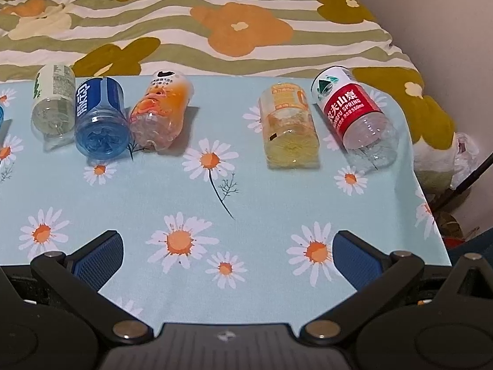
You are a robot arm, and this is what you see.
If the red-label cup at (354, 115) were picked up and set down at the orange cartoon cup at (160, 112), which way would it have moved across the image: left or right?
Left.

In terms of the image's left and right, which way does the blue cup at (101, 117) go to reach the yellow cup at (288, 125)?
Right.

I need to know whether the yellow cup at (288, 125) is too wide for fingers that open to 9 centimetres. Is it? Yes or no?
No.

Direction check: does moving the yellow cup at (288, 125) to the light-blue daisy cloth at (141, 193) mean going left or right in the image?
Left.

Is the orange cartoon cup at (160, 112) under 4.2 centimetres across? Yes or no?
No.

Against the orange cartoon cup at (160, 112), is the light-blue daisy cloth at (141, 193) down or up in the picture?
Down.

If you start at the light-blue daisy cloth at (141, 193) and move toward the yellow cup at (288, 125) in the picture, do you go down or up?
Up.

